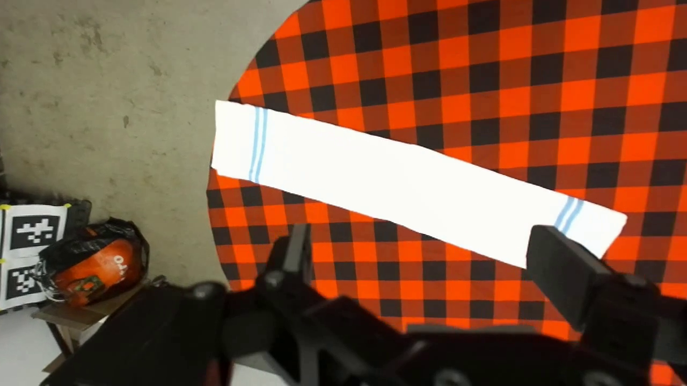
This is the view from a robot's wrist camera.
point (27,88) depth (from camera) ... 176 cm.
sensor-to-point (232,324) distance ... 11 cm.
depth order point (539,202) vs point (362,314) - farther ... Point (539,202).
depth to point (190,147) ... 169 cm.
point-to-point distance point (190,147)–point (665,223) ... 160 cm.
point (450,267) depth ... 69 cm.
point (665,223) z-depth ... 58 cm.
